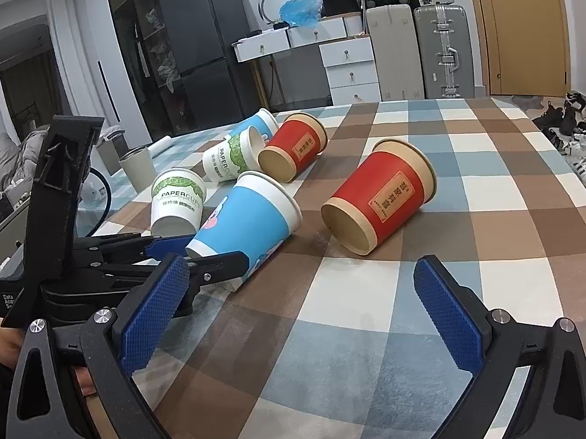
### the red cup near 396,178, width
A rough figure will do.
Around 6 cm

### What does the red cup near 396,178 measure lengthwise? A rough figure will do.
Around 10 cm

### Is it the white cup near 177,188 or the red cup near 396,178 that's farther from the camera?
The white cup

